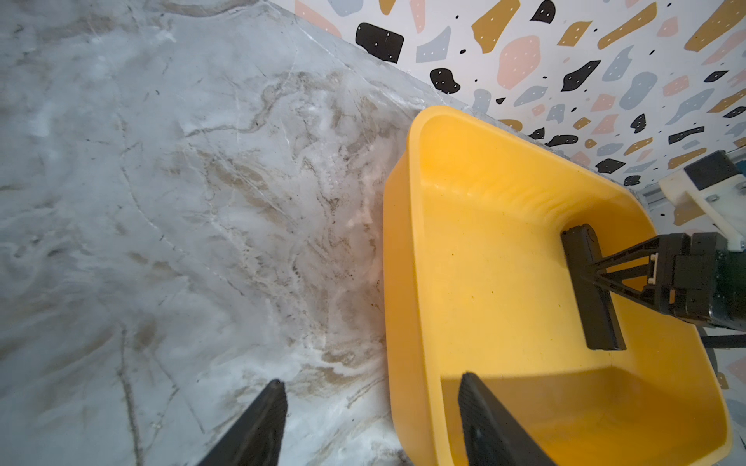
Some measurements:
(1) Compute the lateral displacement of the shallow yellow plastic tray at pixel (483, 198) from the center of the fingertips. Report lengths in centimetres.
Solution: 12.0 cm to the right
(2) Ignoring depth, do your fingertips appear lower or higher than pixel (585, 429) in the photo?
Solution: higher
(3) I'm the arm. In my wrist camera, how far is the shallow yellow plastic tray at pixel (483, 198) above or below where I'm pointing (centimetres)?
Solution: 0.3 cm up
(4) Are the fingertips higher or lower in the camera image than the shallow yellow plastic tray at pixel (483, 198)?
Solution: lower
